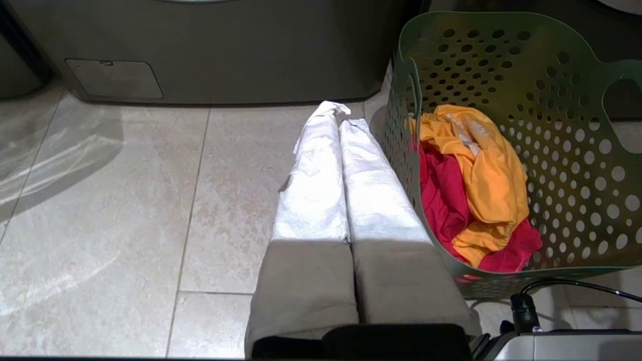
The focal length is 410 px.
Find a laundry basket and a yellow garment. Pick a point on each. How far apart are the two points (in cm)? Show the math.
Laundry basket: pixel (503, 63), depth ≈ 67.6 cm
Yellow garment: pixel (462, 133), depth ≈ 69.1 cm
Gap in the image plane ≈ 13.2 cm
Depth gap = 69.1 - 67.6 = 1.5 cm
Total distance = sqrt(gap in the image plane^2 + depth gap^2) = sqrt(13.2^2 + 1.5^2) = 13.3 cm
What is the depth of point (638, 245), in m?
0.463
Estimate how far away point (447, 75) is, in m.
0.706
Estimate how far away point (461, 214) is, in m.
0.594
